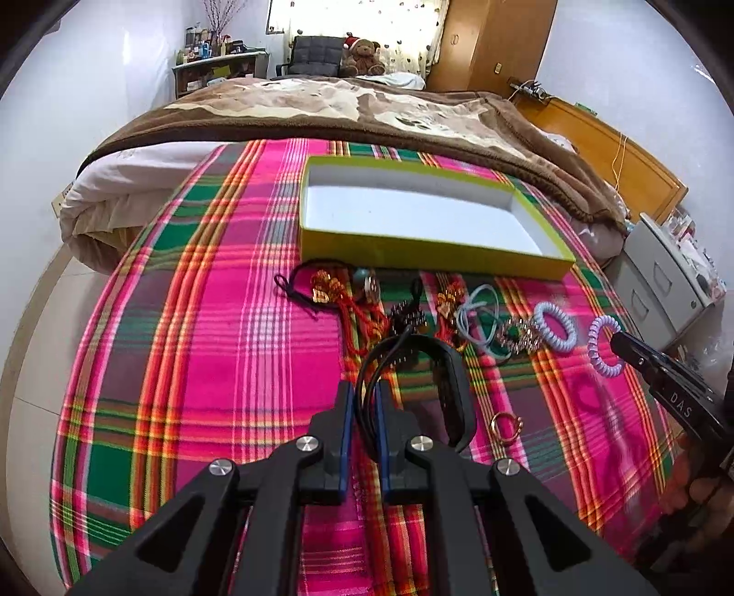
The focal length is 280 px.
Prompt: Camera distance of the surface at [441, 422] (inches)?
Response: The estimated depth of the surface at [441, 422] from the camera is 6.0 inches.

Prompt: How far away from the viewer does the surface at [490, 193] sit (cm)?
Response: The camera sees the surface at [490, 193] at a depth of 32.5 centimetres.

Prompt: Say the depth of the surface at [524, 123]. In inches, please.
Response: The z-distance from the camera to the surface at [524, 123] is 39.2 inches.

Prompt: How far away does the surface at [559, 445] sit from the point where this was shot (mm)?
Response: The surface at [559, 445] sits 147 millimetres from the camera.

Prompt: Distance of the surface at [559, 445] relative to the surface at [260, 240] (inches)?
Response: The surface at [559, 445] lies at a distance from the surface at [260, 240] of about 11.1 inches.

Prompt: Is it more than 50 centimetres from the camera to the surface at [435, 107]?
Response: Yes

